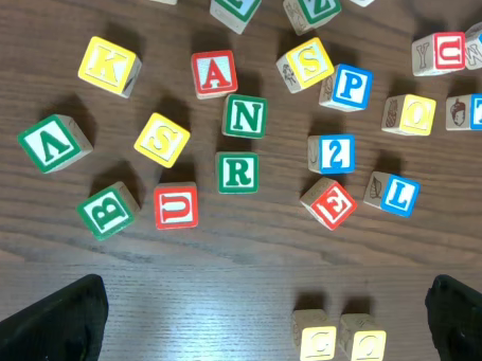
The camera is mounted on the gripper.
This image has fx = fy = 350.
gripper aperture needed for the cube located at [163, 137]? [m]
0.030m.

Quick one: depth of the cube located at [163, 137]? [m]
0.244m.

